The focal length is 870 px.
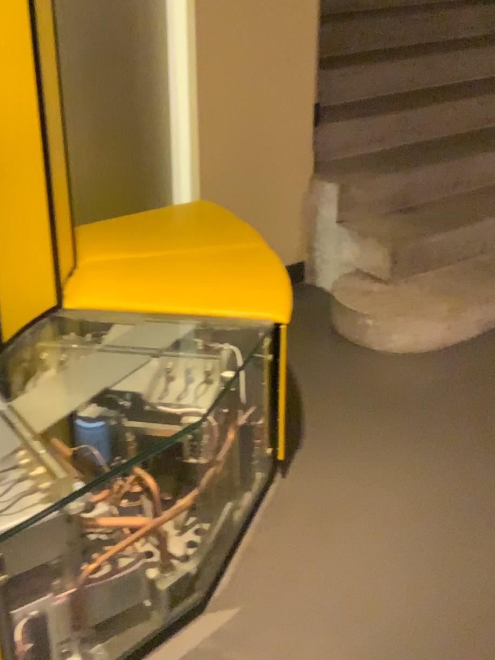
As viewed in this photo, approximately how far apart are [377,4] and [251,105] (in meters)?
1.95

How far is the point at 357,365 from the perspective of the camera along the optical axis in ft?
9.80

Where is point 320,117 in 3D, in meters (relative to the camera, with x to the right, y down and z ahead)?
(0.32, -0.92, 3.76)

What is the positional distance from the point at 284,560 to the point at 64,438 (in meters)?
0.65

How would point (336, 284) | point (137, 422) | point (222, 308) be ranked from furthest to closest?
point (336, 284) > point (222, 308) > point (137, 422)

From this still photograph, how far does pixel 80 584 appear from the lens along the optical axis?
172 centimetres

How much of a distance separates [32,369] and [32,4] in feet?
2.82

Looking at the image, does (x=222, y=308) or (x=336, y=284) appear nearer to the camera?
(x=222, y=308)

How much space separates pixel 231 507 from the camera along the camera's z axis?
2.17m

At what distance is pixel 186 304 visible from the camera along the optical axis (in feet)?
7.33

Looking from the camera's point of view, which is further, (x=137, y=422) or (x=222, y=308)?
(x=222, y=308)

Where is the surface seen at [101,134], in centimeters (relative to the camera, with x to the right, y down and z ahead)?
(-52, -69, 301)

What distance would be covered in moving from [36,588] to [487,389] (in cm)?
171

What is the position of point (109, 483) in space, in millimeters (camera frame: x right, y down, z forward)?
(-296, 328, 1874)

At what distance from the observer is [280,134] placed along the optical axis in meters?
3.27

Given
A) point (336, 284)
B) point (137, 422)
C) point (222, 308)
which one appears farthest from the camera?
point (336, 284)

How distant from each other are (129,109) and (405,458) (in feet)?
5.06

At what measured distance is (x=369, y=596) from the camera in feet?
6.63

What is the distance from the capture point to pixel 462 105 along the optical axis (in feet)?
13.6

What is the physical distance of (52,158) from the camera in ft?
6.78

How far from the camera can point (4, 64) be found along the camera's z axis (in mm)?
1872

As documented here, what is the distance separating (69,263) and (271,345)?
62 centimetres

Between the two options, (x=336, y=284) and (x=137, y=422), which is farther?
(x=336, y=284)
